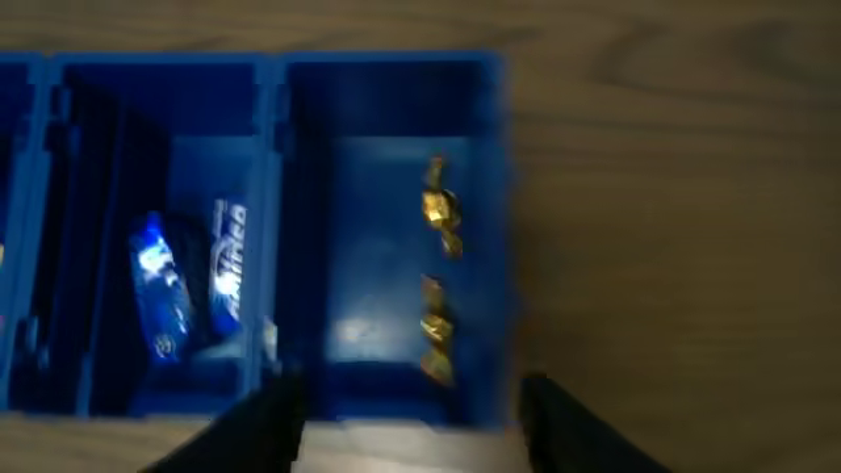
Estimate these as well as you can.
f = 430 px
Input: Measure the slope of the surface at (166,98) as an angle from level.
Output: About 86 degrees.
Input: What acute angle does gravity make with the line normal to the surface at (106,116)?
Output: About 89 degrees.
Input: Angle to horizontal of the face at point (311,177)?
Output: About 88 degrees.
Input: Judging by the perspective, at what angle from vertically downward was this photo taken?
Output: About 9 degrees.
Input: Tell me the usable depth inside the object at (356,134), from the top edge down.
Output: About 8 centimetres.
